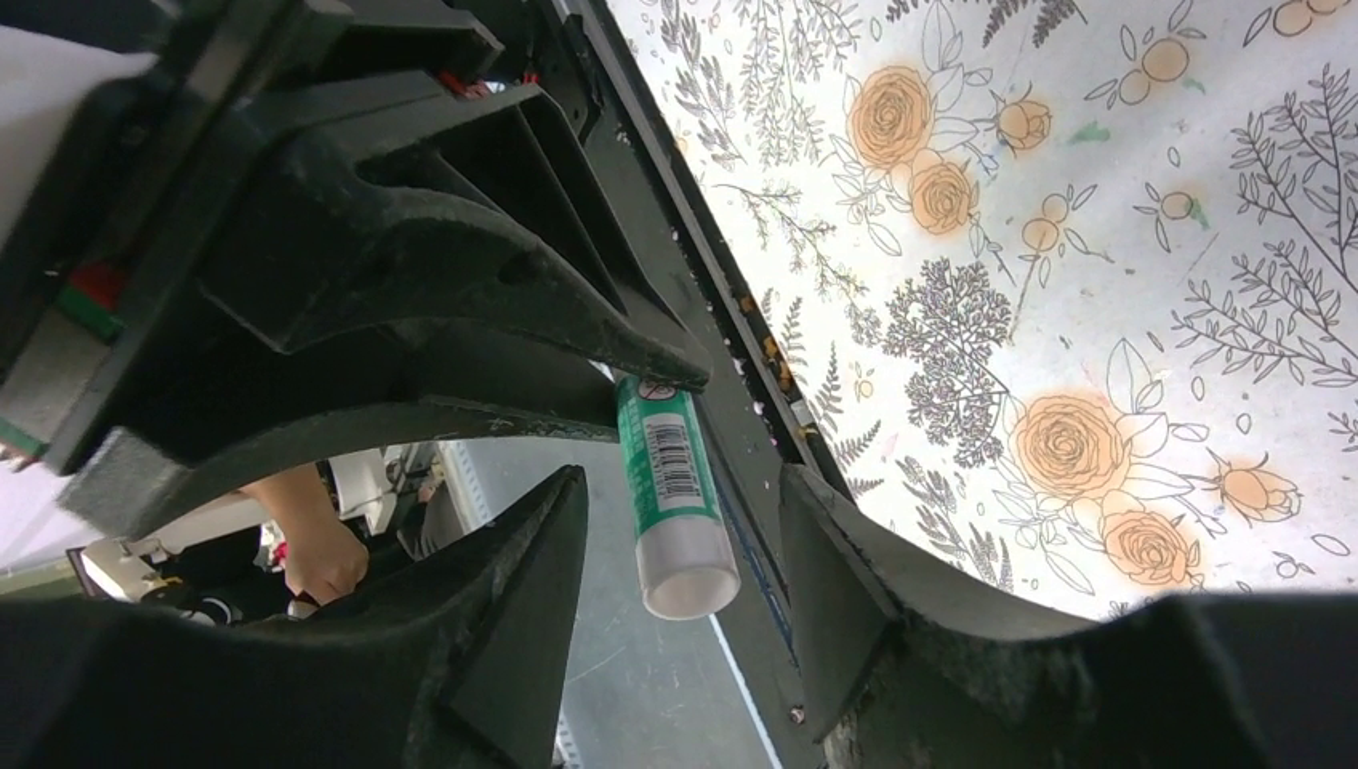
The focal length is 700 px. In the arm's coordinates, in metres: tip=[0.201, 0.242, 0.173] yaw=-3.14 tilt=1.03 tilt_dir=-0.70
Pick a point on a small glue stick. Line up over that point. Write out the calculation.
Small glue stick: at (686, 559)
Spot straight below the gripper: (681, 477)
Gap right in the picture ≈ 0.015 m
Gap up in the picture ≈ -0.009 m
Picture right, in the arm's axes = (cos(yaw), sin(yaw)) = (cos(-3.14), sin(-3.14)) = (-1.000, -0.002)
Picture up, in the arm's axes = (-sin(yaw), cos(yaw)) = (0.002, -1.000)
Move = gap right · picture right + gap up · picture up = 0.015 · (-1.000, -0.002) + (-0.009) · (0.002, -1.000) = (-0.015, 0.009) m
New position = tip + move = (0.201, 0.242) + (-0.015, 0.009) = (0.186, 0.251) m
Length of the move = √((-0.015)² + 0.009²) = 0.017 m
Lined up before the move (within 0.02 m)? 0.017 < 0.02, so yes
